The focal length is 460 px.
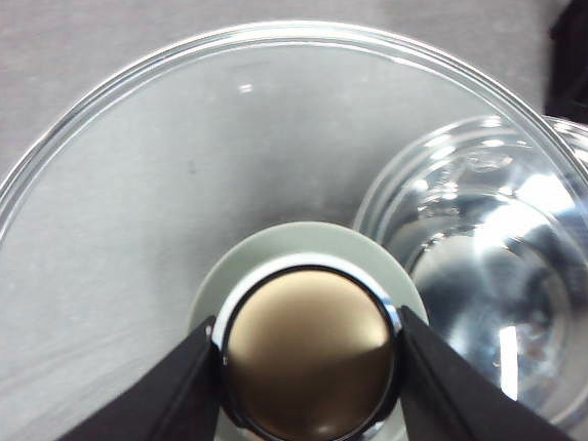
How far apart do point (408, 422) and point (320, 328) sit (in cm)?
3.0

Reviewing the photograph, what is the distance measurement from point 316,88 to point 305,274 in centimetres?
42.2

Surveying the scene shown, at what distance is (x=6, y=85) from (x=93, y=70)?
3.64 inches

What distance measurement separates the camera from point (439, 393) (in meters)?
0.086

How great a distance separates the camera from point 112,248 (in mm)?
447

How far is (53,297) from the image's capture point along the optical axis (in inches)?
16.98

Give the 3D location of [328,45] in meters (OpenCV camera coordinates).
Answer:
(0.014, -0.069, 0.184)

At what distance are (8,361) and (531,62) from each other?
0.596 meters

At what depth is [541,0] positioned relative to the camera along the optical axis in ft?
1.773

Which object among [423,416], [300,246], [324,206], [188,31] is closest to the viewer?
[423,416]

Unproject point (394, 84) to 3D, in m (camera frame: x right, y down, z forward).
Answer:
(0.109, -0.147, 0.498)

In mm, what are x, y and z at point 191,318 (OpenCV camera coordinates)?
(-28, 26, 128)

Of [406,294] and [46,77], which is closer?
[406,294]

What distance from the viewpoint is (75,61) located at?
0.526 meters

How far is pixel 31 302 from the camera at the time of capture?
1.412 feet

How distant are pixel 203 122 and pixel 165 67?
0.328m

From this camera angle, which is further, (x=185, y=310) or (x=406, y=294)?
(x=185, y=310)

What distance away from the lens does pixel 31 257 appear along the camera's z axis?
17.51 inches

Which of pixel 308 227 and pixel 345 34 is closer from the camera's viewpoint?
pixel 308 227

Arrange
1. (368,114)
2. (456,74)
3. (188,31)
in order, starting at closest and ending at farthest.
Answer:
(456,74) → (368,114) → (188,31)

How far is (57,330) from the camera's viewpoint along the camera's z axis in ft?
1.381

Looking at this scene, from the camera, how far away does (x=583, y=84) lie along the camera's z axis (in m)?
0.431

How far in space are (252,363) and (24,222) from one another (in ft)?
1.417
